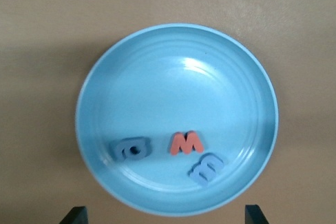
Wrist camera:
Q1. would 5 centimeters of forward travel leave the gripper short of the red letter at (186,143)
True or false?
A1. True.

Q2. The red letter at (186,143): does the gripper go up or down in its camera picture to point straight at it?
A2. Up.

